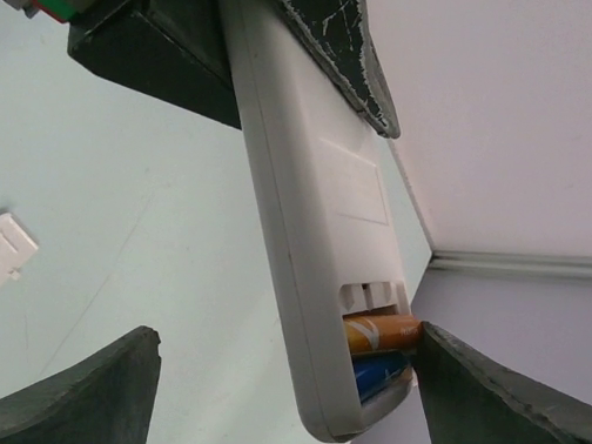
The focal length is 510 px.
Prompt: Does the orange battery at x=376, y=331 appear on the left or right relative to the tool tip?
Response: right

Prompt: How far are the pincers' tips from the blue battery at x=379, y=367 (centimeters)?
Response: about 3.5 centimetres

